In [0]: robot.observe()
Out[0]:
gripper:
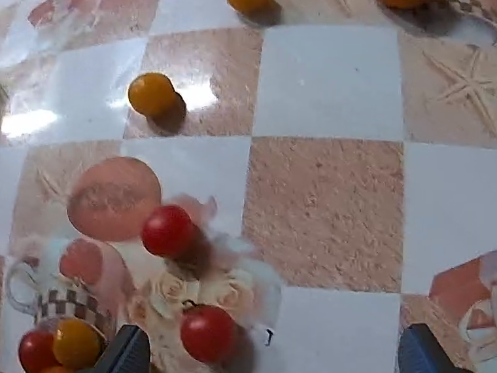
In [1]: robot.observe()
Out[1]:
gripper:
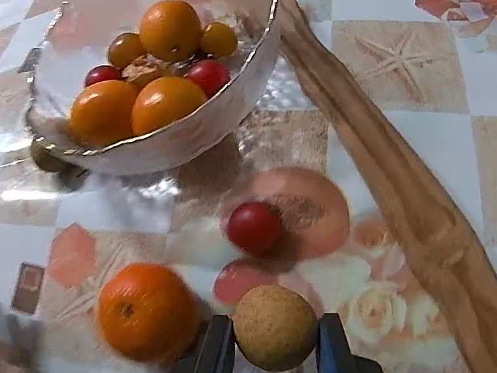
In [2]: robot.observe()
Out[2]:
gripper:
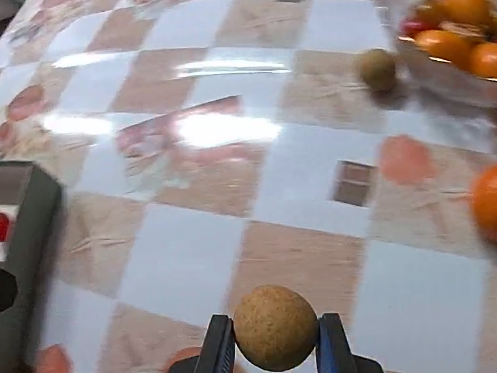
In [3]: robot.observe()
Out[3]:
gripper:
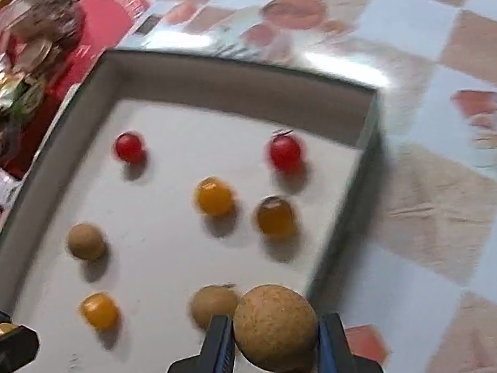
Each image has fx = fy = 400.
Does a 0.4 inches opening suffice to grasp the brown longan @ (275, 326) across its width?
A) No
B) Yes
A
